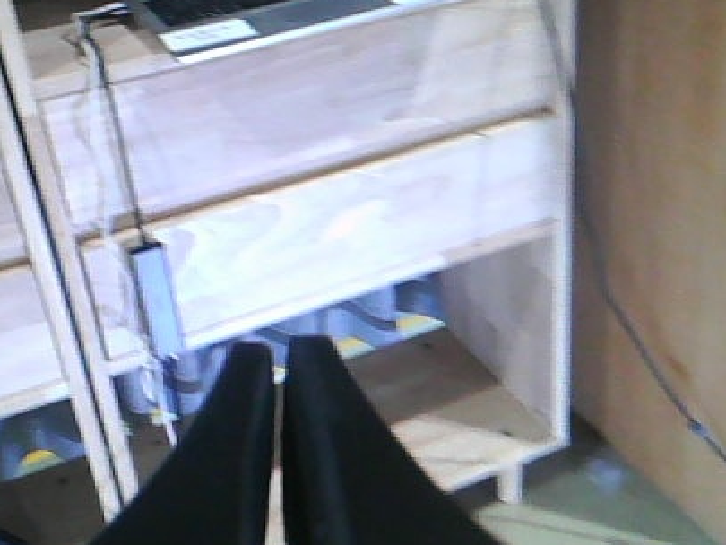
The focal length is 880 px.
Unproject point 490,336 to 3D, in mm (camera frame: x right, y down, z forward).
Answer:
(178, 88, 1301)

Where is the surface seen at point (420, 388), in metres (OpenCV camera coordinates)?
(0.080, 0.165, 1.319)

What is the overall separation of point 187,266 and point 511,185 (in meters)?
0.365

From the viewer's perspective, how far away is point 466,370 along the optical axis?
135.1 centimetres

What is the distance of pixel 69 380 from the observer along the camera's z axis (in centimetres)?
91.3

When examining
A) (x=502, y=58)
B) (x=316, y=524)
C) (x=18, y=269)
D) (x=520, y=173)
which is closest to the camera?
(x=316, y=524)

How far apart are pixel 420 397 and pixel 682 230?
44.0 centimetres

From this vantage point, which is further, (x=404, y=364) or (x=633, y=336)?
(x=404, y=364)

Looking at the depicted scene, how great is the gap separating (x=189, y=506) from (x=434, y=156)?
86.2cm

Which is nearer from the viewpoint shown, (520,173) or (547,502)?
(520,173)

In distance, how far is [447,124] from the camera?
3.017 feet

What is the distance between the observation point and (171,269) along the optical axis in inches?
35.56

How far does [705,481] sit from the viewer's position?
118.3 centimetres

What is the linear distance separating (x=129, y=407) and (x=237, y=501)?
3.202 ft

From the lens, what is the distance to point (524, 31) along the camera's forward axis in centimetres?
90.3

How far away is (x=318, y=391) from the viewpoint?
0.102 meters

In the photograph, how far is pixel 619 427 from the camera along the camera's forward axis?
1.308m

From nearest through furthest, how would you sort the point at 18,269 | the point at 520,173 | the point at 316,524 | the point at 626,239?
the point at 316,524
the point at 18,269
the point at 520,173
the point at 626,239

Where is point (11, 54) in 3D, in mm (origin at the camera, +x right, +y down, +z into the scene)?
(-307, -189, 740)

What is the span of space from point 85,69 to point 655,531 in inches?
36.72

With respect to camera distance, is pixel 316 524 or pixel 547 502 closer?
pixel 316 524

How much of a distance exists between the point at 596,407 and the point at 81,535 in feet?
2.403

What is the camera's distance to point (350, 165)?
2.917 feet
